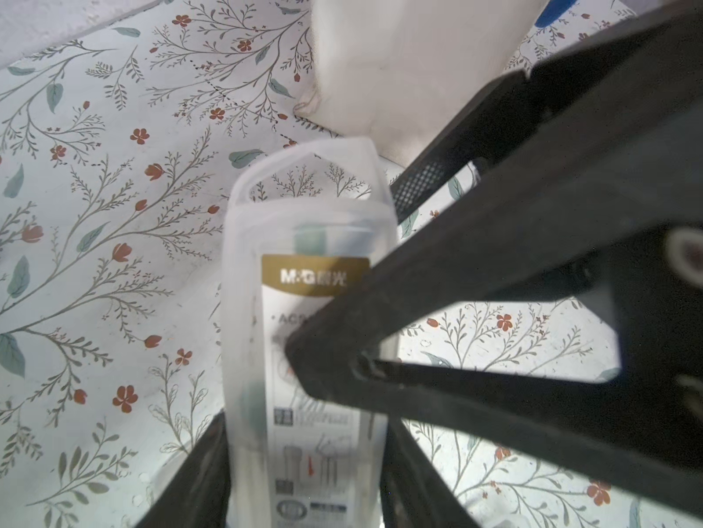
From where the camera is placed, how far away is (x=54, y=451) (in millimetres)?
172

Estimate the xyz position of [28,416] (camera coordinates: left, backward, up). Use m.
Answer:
(0.218, -0.173, -0.097)

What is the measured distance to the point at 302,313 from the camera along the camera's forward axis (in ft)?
0.25

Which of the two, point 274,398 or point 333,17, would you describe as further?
point 333,17

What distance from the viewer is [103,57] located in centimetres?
26.4

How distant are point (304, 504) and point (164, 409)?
0.541 feet

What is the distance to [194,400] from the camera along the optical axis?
7.75 inches

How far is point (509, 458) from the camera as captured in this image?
22.9 centimetres

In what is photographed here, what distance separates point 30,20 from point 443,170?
43.6 cm

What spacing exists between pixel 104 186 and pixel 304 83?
0.21 m

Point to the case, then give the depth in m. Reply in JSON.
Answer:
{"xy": [309, 297], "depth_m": 0.077}

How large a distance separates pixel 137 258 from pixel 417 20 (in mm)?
243

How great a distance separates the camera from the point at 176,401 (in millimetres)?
194

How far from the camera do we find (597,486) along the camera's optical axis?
0.24 m

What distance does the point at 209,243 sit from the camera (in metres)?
0.23

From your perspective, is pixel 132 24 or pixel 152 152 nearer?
pixel 152 152

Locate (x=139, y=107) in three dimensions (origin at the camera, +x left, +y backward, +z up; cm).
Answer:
(20.0, -25.4, 13.9)

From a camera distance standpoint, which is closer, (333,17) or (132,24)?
(333,17)
